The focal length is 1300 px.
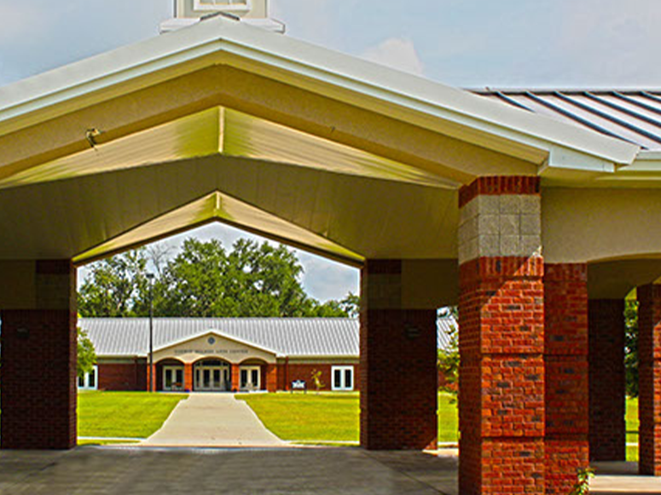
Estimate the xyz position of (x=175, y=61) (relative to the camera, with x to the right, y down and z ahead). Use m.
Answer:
(-1.61, -1.93, 13.39)

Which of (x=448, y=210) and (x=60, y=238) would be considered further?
(x=60, y=238)

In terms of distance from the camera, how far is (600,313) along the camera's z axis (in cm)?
2175

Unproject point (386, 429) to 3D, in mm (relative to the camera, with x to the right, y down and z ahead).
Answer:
(1024, 3355, 24308)

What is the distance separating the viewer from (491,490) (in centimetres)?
1434

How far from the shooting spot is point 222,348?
73917mm

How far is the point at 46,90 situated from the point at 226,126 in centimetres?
318

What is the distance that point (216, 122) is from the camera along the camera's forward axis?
15.7 m

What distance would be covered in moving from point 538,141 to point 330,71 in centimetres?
229

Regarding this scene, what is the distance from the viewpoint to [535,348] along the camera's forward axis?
14.4m

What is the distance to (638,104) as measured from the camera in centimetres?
1842

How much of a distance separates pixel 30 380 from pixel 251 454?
441 centimetres

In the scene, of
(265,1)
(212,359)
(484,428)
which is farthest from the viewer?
(212,359)

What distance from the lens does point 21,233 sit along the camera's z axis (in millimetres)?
21655

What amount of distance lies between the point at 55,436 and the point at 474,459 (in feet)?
37.6

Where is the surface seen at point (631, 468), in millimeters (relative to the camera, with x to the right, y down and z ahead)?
(4704, 3457, 21069)

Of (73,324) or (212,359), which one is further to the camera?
(212,359)

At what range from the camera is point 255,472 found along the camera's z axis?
747 inches

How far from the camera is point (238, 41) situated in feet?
43.9

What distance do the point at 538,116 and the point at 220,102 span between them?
3419 millimetres

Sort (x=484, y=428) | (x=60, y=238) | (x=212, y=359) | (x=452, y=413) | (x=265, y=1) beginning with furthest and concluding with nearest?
(x=212, y=359)
(x=452, y=413)
(x=60, y=238)
(x=265, y=1)
(x=484, y=428)

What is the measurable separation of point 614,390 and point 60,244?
9.75 metres

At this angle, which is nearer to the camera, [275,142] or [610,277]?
[275,142]
